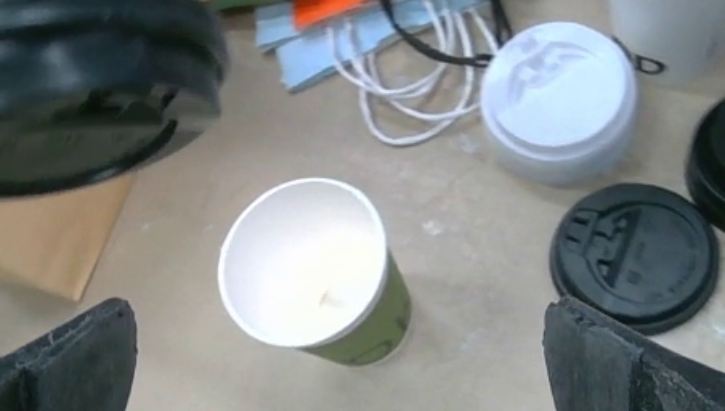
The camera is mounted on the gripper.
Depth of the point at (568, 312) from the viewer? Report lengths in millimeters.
Approx. 136 millimeters.
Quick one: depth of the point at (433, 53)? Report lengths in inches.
Approx. 18.1 inches.
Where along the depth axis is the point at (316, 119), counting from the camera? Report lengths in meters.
Approx. 0.513 meters.
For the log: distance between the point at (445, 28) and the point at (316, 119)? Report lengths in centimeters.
Approx. 11.3 centimeters.
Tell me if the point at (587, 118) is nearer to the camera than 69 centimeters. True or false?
True.
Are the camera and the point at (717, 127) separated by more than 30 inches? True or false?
False.
